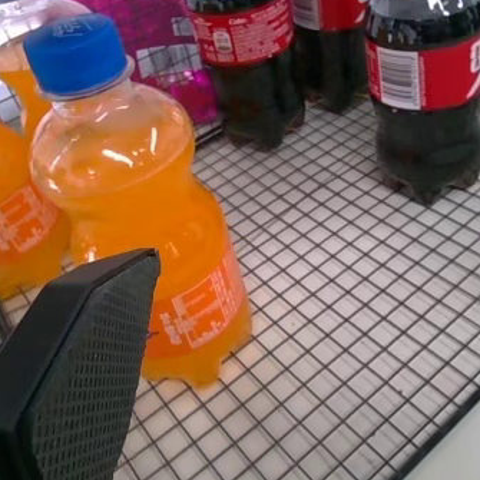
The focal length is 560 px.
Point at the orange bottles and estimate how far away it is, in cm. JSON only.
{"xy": [132, 208], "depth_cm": 19.1}
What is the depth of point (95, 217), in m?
0.192
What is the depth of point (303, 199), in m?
0.346
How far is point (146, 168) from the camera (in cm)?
18.7
